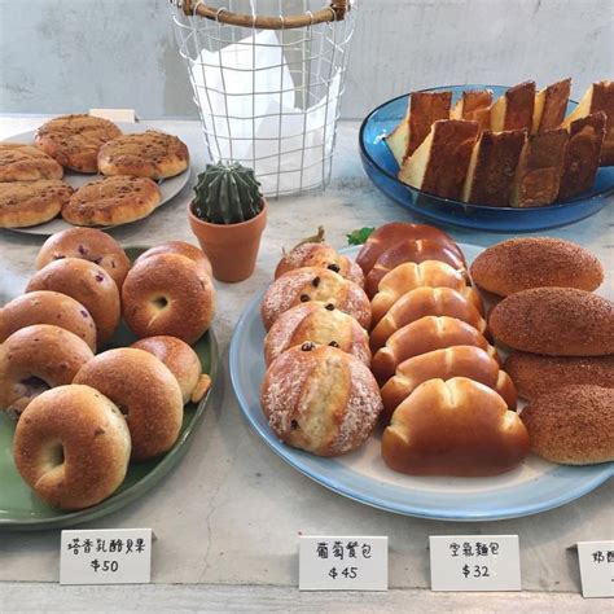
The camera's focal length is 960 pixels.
Operator: Would you say the bagel at x=71, y=447 is wider than 7 centimeters? Answer in JSON.
Robot: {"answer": true}
Operator: Measured side to side, is the terracotta plant pot larger than 10 centimeters? Answer in JSON.
Robot: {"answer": false}
Operator: Find the depth of the bun with chocolate chip eyes at x=320, y=399. [cm] Answer in JSON.
Robot: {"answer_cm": 76.9}
Operator: What's the camera's distance to the terracotta plant pot? [cm] Answer in JSON.
Robot: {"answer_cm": 99.7}
Operator: need width of the bun with chocolate chip eyes at x=320, y=399
[cm] Answer in JSON.
Robot: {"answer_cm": 9.7}
Operator: What's the physical length of the price tag card at x=106, y=556? [cm] Answer in JSON.
Robot: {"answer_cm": 7.0}
